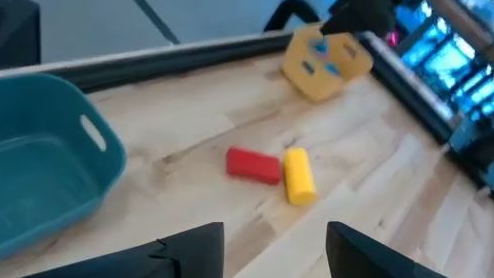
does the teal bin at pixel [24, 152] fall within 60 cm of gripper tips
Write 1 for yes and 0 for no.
1
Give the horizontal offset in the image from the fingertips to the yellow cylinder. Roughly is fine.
Right by 5 cm
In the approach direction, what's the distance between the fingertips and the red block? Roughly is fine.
24 cm
